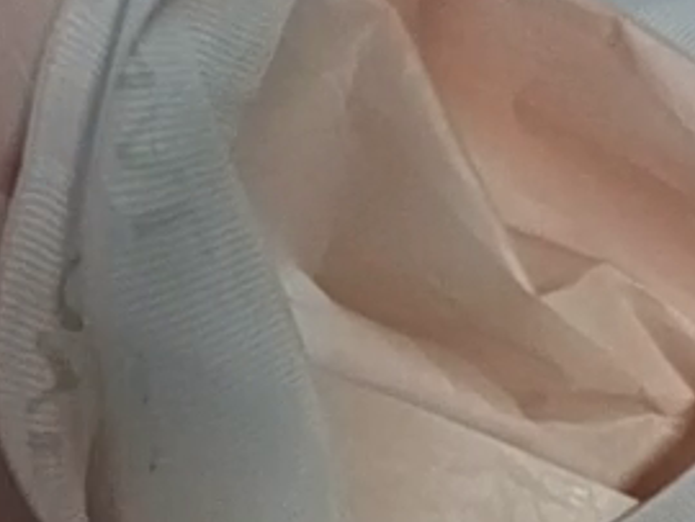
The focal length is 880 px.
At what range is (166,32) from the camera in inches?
3.59

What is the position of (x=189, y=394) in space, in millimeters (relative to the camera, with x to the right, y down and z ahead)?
(-17, 15, 94)

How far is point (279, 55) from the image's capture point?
0.10 m

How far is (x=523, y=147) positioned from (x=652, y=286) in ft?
0.08

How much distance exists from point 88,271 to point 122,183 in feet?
0.03

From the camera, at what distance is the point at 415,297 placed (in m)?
0.10

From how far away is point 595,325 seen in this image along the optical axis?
0.327 ft

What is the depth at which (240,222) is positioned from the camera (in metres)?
0.10

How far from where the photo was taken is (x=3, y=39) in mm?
96

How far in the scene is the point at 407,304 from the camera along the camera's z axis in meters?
0.10

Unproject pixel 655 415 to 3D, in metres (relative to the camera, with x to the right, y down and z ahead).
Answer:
(0.037, 0.019, 0.102)

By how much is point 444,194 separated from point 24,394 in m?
0.05

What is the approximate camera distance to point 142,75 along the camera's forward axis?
0.298 feet

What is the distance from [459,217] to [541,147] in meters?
0.01

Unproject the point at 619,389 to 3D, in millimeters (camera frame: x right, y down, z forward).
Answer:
(32, 16, 101)

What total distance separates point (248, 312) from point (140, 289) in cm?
1.2

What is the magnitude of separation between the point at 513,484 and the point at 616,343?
0.81 inches

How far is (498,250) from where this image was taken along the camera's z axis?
0.10 m
